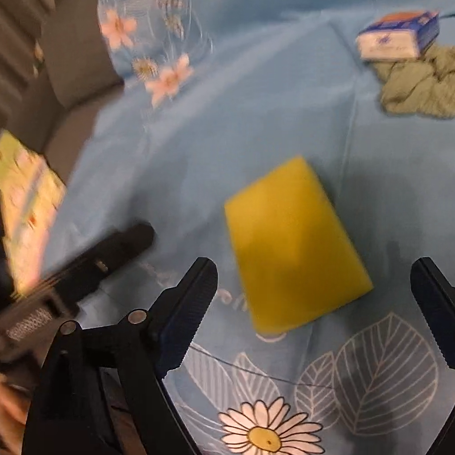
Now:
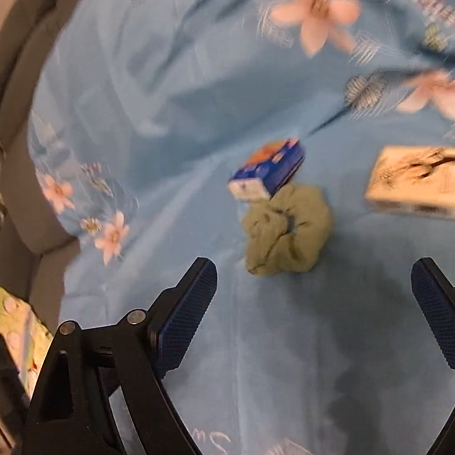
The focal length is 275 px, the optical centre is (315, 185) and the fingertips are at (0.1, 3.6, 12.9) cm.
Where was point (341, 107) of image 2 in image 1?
out of view
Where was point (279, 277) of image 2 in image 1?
[412, 117]
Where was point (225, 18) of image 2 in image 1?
out of view
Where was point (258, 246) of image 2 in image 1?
[405, 80]
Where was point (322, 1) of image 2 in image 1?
out of view
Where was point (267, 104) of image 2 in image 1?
out of view
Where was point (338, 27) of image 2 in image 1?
out of view
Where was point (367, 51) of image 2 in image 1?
out of view
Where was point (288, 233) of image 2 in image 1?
[439, 75]
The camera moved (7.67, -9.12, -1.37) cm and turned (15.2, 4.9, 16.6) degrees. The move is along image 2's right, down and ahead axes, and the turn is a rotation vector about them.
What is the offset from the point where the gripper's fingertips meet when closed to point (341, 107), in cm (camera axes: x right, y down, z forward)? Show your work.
In image 1: out of view, so can't triangulate
Depth ≈ 29.9 cm
Right of the camera ≈ 3.0 cm
Down from the camera ≈ -8.7 cm
Offset = (right, down, depth) - fingertips = (3.0, -8.7, 29.9) - (0.1, 3.6, 12.9) = (2.9, -12.3, 17.0) cm
Between the fingers? no
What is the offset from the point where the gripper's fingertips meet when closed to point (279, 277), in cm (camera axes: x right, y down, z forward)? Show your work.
In image 1: (412, 117)
Lens distortion: too large to triangulate
Depth ≈ 22.1 cm
Right of the camera ≈ -3.0 cm
Down from the camera ≈ 7.8 cm
Offset = (right, down, depth) - fingertips = (-3.0, 7.8, 22.1) - (0.1, 3.6, 12.9) = (-3.1, 4.2, 9.2) cm
Between the fingers? no
